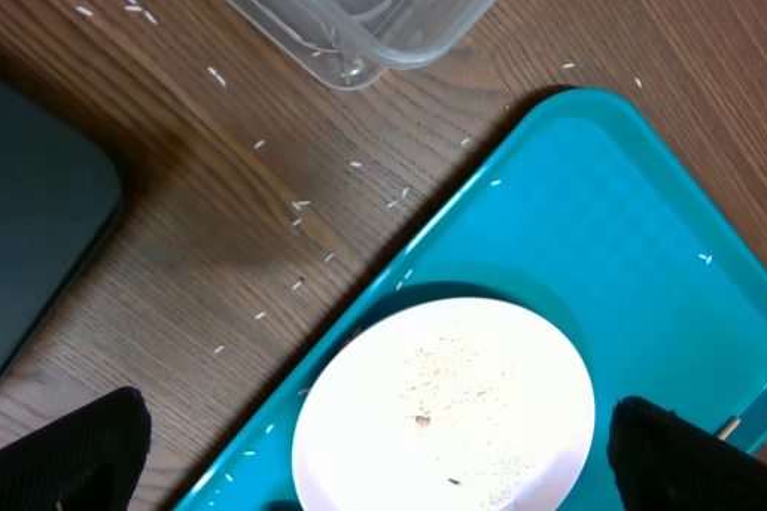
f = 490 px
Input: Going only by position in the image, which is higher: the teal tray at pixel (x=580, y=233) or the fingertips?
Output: the teal tray at pixel (x=580, y=233)
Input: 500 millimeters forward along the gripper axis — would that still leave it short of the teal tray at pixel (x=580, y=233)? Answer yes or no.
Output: no
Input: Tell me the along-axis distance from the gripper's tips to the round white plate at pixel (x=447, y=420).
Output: 150 millimeters
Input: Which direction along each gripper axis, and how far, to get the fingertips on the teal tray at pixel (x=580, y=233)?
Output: right 121 millimeters, down 51 millimeters, forward 196 millimeters
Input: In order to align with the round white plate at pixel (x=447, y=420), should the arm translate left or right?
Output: right
